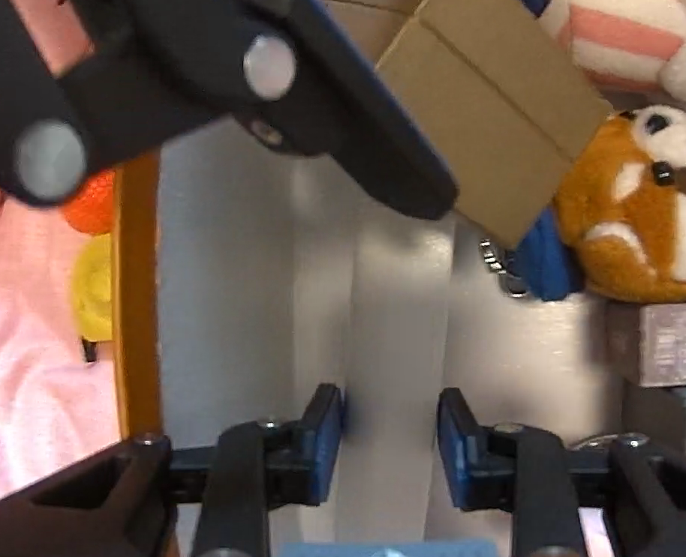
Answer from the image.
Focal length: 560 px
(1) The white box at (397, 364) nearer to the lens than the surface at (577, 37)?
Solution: yes
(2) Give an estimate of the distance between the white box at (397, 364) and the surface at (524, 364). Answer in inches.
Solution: 3.9 inches
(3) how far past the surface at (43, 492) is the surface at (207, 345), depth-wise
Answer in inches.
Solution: 3.2 inches
